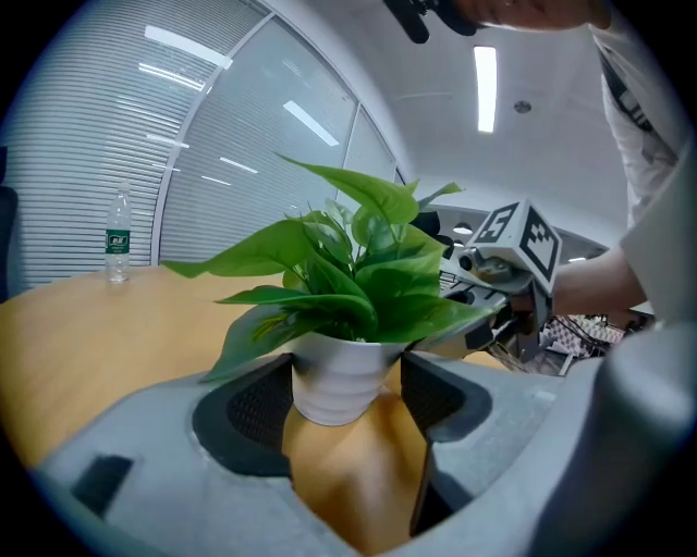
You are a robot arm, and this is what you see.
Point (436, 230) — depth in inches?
32.3 inches
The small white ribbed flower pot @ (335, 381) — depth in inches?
3.5 inches
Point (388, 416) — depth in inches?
5.4 inches
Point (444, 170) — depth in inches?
98.2 inches
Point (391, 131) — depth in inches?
68.2 inches
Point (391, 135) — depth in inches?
68.7 inches
